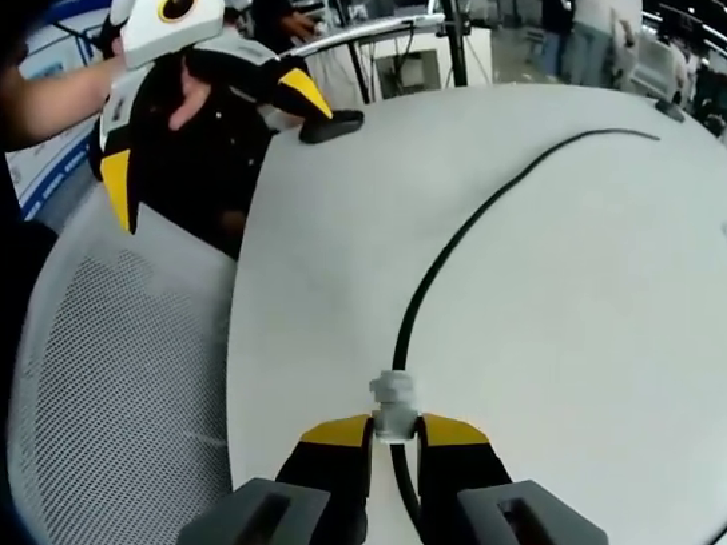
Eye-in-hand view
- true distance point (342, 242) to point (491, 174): 16 cm
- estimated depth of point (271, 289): 23 cm
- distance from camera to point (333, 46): 36 cm
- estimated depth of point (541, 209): 21 cm
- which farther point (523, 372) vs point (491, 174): point (491, 174)
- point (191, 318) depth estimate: 23 cm
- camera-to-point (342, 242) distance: 24 cm
